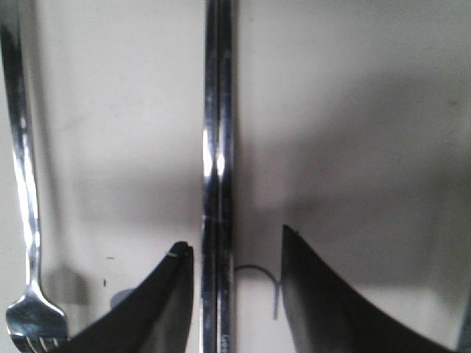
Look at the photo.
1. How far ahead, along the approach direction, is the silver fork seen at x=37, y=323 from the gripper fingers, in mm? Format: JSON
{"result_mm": 5}
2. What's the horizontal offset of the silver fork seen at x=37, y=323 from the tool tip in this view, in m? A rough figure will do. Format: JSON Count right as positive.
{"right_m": -0.07}
